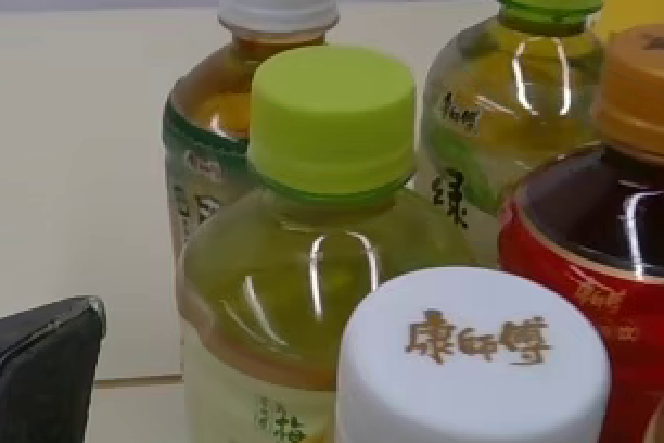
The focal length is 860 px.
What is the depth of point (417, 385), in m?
0.088
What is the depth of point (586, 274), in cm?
16.5
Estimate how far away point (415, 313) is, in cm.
9.7
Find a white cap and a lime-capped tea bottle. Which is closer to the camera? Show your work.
White cap: pixel (469, 370), depth ≈ 8.9 cm
Lime-capped tea bottle: pixel (276, 272), depth ≈ 15.4 cm
Compare the depths: 8.9 < 15.4
Closer: white cap
